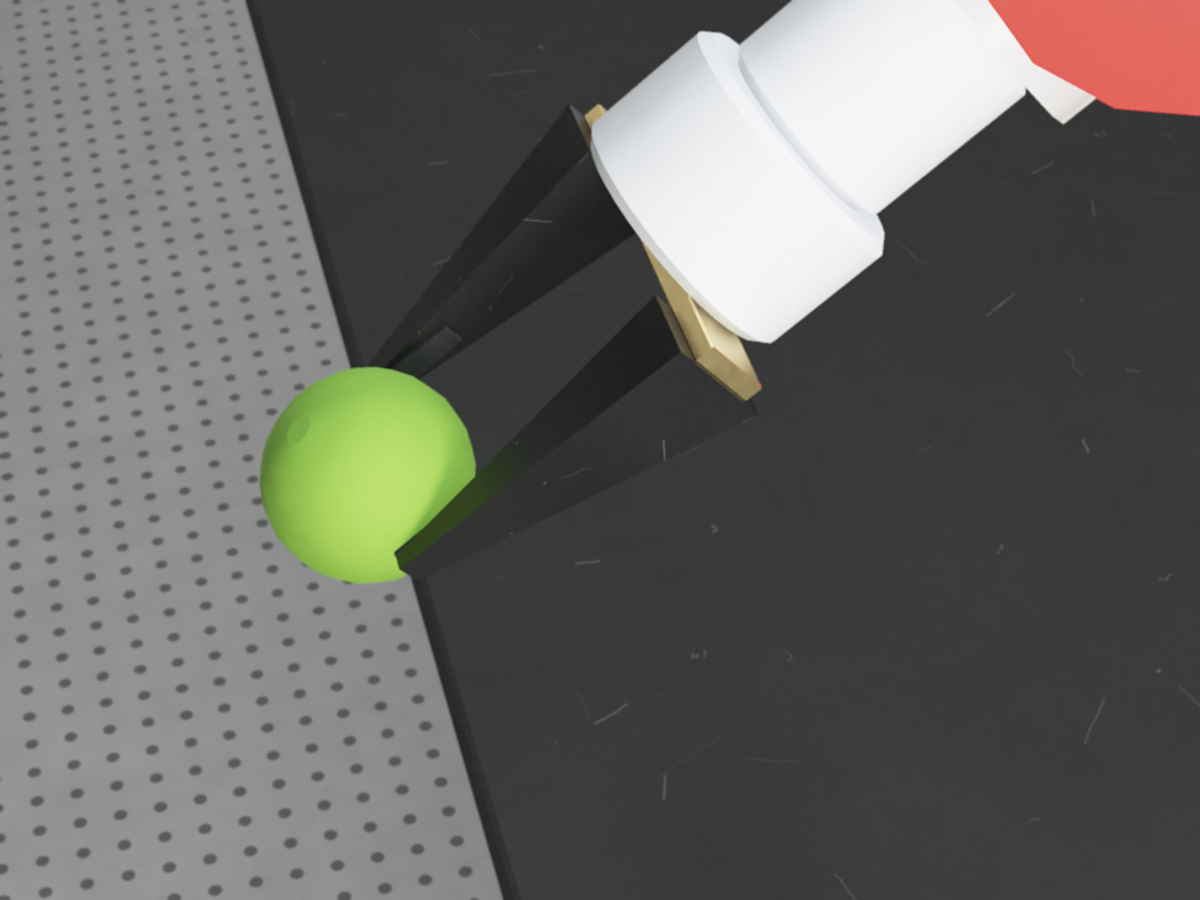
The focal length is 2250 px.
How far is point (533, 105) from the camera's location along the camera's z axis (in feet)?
3.748

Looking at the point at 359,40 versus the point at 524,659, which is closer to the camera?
the point at 524,659

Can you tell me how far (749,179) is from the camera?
21.83 inches

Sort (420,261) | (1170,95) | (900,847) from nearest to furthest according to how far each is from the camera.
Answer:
(1170,95)
(900,847)
(420,261)

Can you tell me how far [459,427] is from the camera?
62.1 centimetres

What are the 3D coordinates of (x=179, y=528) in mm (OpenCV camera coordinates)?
(-336, 63, 1795)

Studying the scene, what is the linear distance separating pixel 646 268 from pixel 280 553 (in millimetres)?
805

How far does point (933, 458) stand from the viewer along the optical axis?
3.049 feet

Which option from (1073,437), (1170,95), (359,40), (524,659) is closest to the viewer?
(1170,95)

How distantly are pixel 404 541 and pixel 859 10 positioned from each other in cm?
18.5

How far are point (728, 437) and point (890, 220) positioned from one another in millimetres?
180

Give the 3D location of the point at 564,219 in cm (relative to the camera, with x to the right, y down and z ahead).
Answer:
(-1.0, -6.4, 62.6)

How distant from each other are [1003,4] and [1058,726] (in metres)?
0.358

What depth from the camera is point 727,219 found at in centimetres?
55.8

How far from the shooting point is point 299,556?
618 mm

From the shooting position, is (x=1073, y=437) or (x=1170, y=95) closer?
(x=1170, y=95)

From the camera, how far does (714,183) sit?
55.7 cm

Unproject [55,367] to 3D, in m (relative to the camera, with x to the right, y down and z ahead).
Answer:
(-0.474, -0.072, 1.955)

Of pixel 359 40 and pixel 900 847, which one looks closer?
pixel 900 847

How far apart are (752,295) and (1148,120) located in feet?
2.037

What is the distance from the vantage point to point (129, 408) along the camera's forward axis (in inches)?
75.26

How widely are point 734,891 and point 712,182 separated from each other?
0.295 m

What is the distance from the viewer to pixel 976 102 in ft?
1.832
